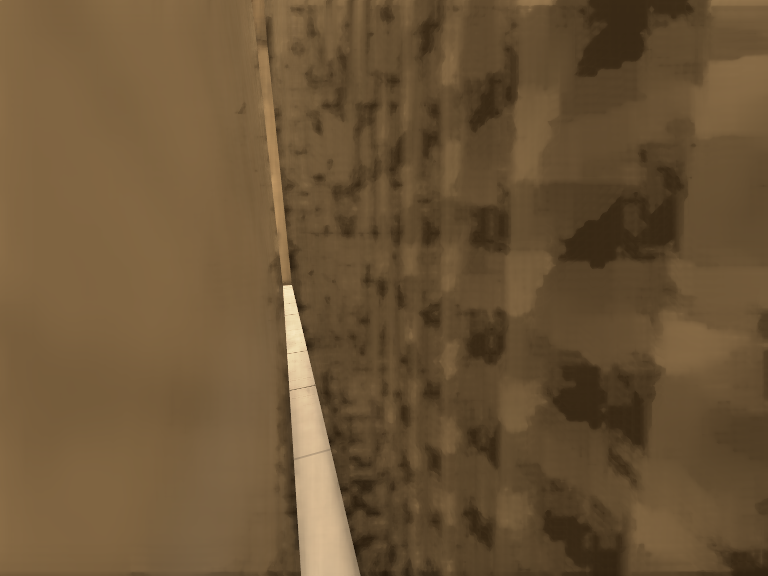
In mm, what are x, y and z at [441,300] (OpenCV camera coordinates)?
(23, 5, 120)

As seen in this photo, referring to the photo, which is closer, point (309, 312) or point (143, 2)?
point (143, 2)

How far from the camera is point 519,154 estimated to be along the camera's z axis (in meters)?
0.07

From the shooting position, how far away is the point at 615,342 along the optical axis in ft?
0.19

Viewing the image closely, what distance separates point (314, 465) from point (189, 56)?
2.288ft

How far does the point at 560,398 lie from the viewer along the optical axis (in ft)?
0.23

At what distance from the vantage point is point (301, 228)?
2.713 ft

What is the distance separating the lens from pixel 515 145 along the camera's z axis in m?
0.08

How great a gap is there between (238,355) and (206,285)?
47 mm

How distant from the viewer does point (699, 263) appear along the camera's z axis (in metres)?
0.04

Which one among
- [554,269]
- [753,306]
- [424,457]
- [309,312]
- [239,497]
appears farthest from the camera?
[309,312]

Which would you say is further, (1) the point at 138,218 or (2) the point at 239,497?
(2) the point at 239,497

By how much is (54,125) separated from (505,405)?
0.348 ft

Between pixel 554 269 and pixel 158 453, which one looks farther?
pixel 554 269

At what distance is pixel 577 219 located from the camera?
6.2 centimetres

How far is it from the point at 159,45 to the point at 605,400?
0.12 m

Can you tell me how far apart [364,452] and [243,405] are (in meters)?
0.23

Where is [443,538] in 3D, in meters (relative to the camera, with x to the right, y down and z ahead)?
(0.029, 0.121, 0.141)

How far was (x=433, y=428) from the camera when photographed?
139 mm

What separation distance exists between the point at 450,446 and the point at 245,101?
0.38m

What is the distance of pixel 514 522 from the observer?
0.09 meters

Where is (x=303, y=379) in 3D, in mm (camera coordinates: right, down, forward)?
(-269, 306, 981)

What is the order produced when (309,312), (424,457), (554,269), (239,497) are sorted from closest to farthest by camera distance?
(554,269)
(239,497)
(424,457)
(309,312)
